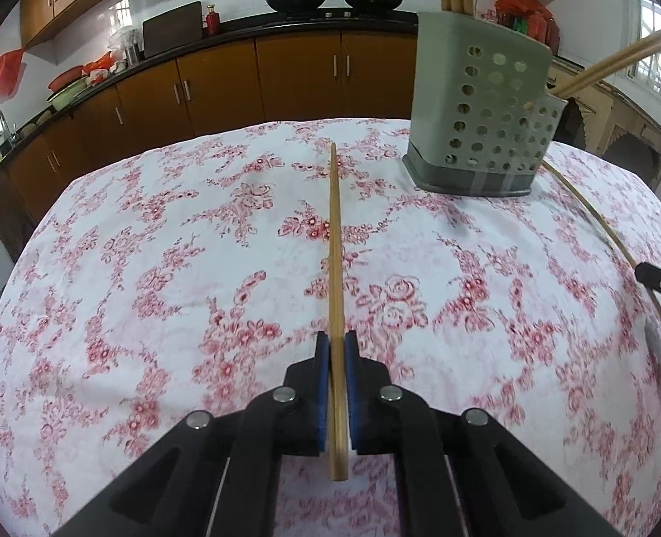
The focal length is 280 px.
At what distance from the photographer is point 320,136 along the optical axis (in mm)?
277

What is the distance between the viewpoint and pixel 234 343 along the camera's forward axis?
5.22 inches

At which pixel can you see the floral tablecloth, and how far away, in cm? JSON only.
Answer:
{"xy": [166, 267], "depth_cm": 16.7}

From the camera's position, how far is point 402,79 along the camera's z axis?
42.89 inches

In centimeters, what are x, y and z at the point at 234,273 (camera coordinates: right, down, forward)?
(-5.8, 0.3, 16.2)

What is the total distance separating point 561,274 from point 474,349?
0.348ft

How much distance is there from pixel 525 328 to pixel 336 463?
12.6 centimetres

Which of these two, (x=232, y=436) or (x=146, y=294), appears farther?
(x=146, y=294)

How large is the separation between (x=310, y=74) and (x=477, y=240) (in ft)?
4.113

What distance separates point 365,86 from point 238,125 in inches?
25.52

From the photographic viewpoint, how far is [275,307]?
14.6 cm

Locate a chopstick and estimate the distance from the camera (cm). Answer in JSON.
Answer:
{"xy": [335, 258], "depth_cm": 16.0}

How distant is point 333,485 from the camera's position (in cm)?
9.0

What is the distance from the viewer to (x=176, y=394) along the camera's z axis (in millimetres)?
114

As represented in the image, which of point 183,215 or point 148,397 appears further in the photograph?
point 183,215

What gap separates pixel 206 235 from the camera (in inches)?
7.23

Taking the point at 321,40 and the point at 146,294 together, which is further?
the point at 321,40

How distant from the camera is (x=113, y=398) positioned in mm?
107

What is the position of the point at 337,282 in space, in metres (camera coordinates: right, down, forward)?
(0.004, 0.007, 0.149)
